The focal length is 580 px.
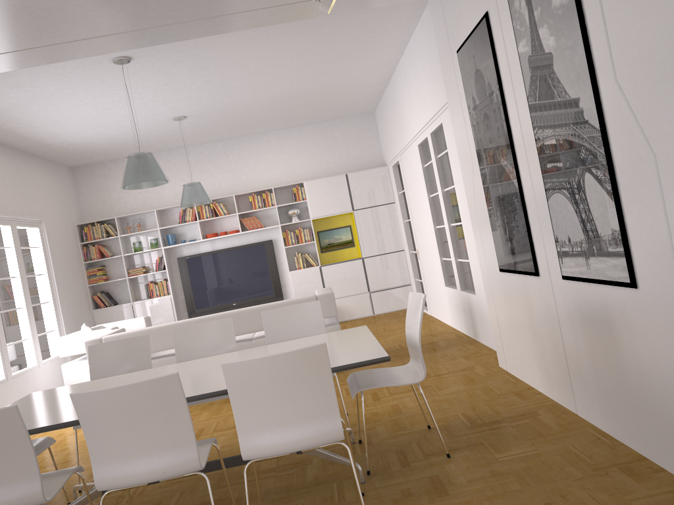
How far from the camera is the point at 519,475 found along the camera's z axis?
298cm

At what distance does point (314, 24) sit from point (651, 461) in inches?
183

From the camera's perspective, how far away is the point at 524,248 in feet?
13.0

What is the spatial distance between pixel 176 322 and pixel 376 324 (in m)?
3.70

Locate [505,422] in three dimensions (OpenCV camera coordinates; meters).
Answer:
(1.09, 1.18, 3.77)

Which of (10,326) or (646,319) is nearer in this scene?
(646,319)

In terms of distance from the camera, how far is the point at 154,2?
426cm

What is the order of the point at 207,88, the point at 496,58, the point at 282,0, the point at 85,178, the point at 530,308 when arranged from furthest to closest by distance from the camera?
the point at 85,178, the point at 207,88, the point at 282,0, the point at 530,308, the point at 496,58

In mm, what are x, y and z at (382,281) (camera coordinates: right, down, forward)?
(771, 698, 9977)

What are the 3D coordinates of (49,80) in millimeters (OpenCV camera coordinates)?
(-2887, -1607, 5863)

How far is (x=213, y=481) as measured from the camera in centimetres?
373

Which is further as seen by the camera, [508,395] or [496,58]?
[508,395]

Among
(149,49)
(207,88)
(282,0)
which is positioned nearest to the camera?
(282,0)

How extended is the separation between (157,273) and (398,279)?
13.6 ft

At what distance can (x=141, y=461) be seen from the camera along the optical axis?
8.49ft

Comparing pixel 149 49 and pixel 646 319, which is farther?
pixel 149 49

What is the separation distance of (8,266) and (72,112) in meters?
2.17

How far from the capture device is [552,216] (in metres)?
3.42

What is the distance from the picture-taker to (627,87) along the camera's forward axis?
247 centimetres

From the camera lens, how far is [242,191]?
10.3 meters

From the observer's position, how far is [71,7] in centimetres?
409

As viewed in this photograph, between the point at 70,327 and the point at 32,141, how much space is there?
9.18 feet

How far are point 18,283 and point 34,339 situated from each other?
0.77m
